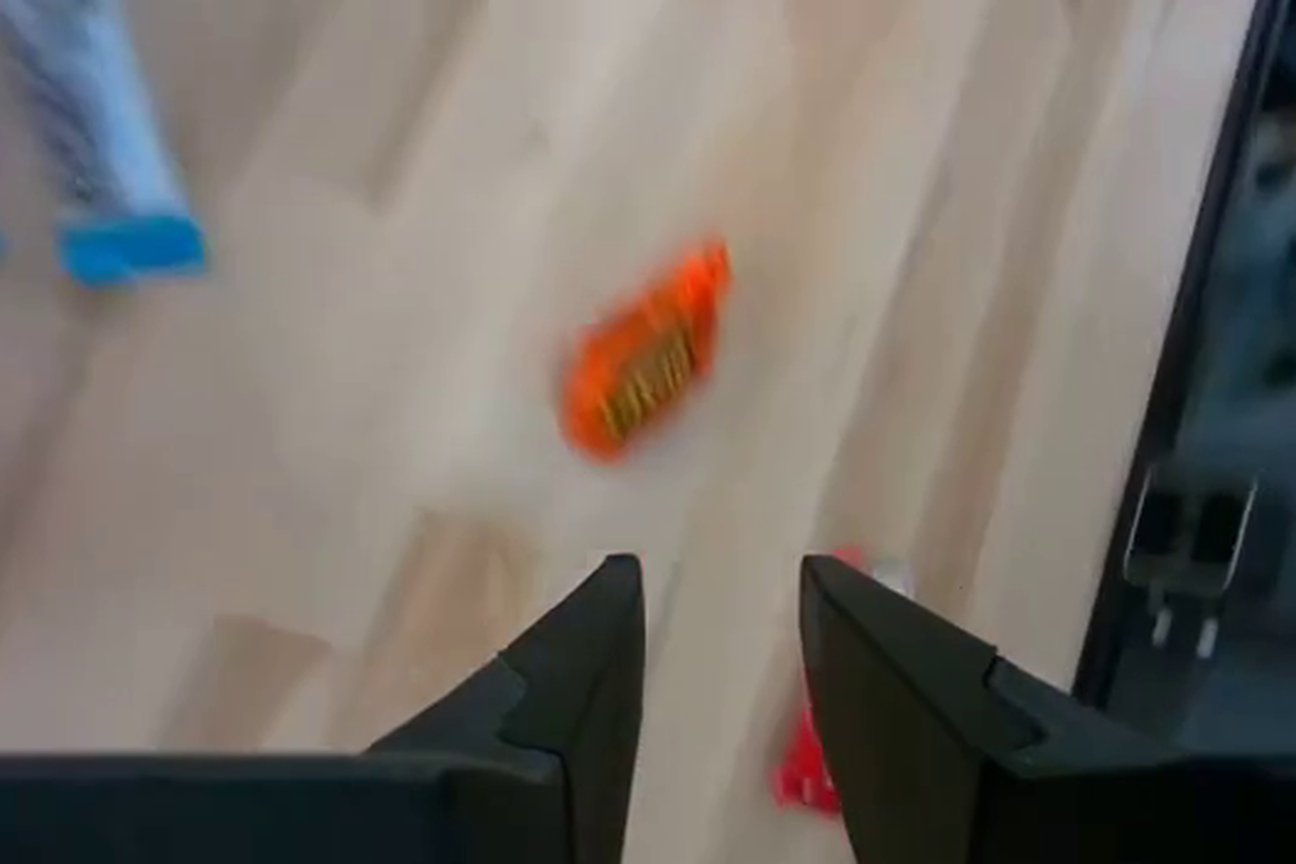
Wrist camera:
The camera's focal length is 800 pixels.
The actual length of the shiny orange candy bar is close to seven centimetres.
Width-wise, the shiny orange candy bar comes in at three centimetres.
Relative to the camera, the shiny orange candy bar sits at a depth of twenty-five centimetres.
